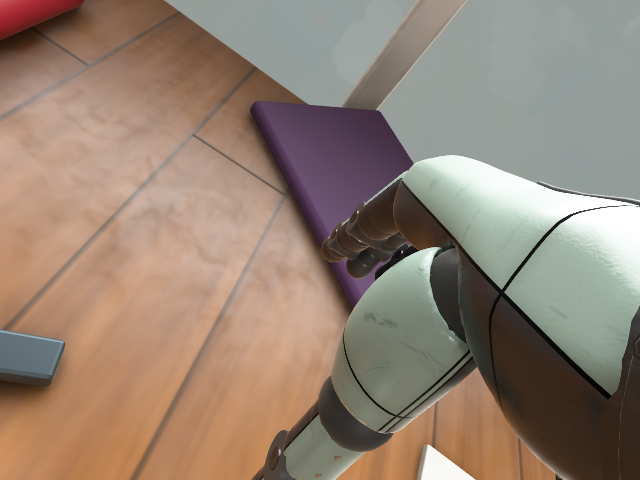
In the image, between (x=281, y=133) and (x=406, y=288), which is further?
(x=281, y=133)

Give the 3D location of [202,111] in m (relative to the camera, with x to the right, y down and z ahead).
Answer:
(-0.135, -0.148, 0.474)

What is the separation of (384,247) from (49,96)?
14.07 inches

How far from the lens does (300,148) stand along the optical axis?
49.6 cm

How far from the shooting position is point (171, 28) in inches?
20.63

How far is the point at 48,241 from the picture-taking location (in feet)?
1.03

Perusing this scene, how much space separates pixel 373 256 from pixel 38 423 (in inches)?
9.08

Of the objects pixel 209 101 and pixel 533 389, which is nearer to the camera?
pixel 533 389

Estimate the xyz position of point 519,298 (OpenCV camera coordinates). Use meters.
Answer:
(0.032, 0.009, 0.065)

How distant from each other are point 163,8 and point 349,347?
1.923 feet

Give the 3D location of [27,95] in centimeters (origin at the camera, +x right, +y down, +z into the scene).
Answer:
(-26.2, -12.9, 36.8)

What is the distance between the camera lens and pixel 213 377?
32.3 centimetres

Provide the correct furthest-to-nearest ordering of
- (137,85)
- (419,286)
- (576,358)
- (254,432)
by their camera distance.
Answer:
(137,85) > (254,432) > (419,286) > (576,358)

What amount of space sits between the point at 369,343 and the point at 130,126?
0.40 meters

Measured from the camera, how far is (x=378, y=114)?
642mm

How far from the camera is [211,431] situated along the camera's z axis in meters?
0.30

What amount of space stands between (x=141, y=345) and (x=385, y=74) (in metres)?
0.55

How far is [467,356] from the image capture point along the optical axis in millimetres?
87

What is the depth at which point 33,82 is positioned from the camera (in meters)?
0.38

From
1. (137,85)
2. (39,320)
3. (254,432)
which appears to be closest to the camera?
(39,320)

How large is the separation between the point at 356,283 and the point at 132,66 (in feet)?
1.12

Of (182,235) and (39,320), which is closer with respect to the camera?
(39,320)

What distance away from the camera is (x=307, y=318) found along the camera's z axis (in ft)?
1.31
